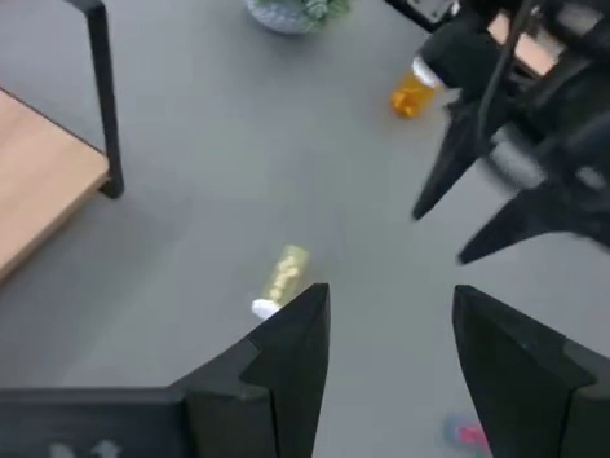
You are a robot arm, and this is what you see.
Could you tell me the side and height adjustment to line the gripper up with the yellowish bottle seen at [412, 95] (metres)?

Right: 0.054 m, then up: 0.036 m

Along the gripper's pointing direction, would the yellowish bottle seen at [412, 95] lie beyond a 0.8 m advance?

No

